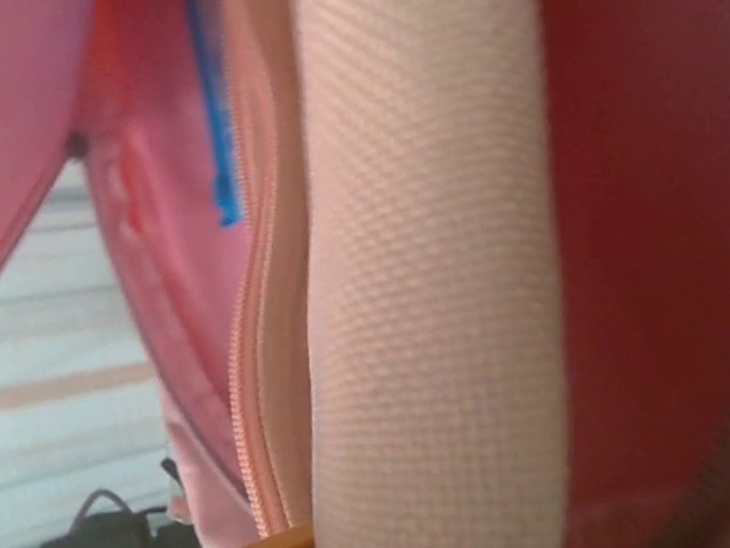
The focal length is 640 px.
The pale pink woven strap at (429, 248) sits 5.5 cm from the camera.
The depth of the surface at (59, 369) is 74.7 cm.
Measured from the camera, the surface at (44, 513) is 79.7 cm away.
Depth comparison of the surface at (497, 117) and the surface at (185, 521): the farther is the surface at (185, 521).
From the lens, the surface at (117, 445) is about 81.7 cm away.
